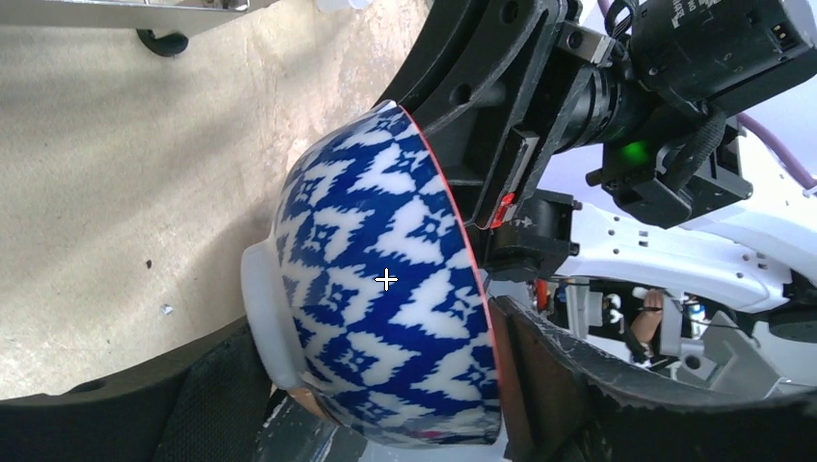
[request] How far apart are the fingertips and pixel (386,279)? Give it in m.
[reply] 0.050 m
